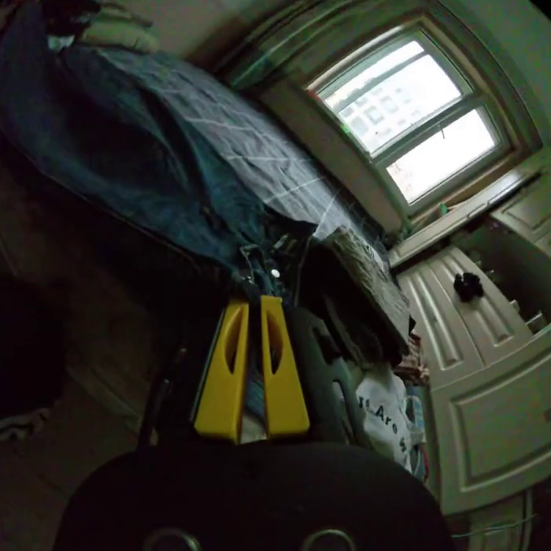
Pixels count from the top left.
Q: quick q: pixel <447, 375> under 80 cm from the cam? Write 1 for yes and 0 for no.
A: 0
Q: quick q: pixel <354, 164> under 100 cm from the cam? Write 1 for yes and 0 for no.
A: 0
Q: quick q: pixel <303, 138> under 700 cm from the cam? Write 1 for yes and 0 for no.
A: 1
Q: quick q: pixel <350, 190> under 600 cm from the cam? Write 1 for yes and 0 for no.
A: 1
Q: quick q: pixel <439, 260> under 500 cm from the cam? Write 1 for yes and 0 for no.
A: 1
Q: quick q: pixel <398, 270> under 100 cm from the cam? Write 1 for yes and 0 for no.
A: 0
